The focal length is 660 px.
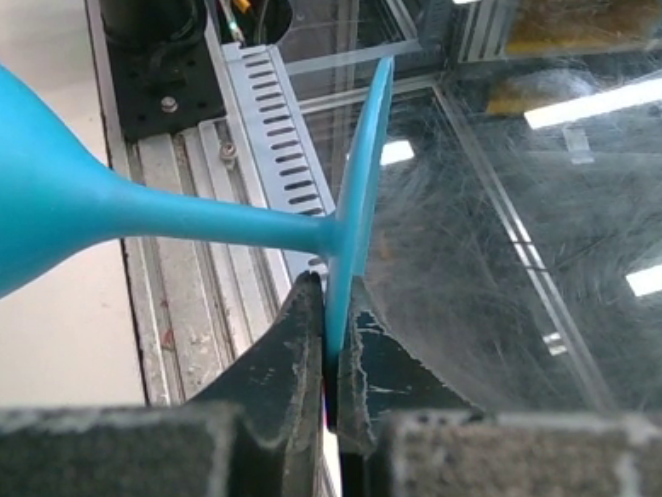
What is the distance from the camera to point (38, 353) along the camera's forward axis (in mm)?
365

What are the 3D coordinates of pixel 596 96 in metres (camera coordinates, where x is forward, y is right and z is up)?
(0.460, 0.188, 0.108)

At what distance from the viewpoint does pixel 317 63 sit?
18.62 inches

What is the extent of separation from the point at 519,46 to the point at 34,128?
0.425 meters

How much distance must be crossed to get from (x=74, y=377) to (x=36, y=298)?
55 mm

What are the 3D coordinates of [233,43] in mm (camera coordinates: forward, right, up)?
(483, -72, 152)

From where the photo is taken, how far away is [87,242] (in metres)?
0.138

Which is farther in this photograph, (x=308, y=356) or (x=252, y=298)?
(x=252, y=298)

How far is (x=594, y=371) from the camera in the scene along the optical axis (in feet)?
1.178

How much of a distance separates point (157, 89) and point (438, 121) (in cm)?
19.2

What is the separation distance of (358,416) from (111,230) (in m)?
0.081

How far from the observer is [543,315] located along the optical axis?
1.229 feet

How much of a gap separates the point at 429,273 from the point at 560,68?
7.93 inches

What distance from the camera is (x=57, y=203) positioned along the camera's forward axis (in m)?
0.130

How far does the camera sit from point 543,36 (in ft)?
1.612

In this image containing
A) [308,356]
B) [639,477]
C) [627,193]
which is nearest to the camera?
[639,477]

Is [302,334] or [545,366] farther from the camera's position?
[545,366]

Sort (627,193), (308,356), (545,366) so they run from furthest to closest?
(627,193) → (545,366) → (308,356)

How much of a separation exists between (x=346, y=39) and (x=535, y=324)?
0.250 metres

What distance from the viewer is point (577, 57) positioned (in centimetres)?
48.0

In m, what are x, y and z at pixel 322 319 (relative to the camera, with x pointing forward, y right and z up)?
(0.116, -0.001, -0.012)

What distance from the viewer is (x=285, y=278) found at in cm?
39.0

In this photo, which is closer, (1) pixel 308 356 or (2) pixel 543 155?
(1) pixel 308 356
